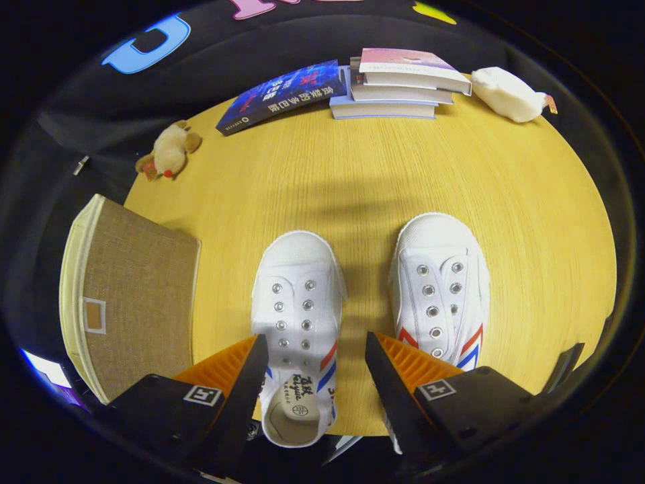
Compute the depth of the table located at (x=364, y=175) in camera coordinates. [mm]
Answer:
243
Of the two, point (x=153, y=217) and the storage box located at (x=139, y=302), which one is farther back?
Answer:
point (x=153, y=217)
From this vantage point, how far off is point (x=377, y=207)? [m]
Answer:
0.224
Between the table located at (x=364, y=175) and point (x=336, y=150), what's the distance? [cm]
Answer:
6.4
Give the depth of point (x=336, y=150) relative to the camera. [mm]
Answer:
270
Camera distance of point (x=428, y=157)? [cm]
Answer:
22.8
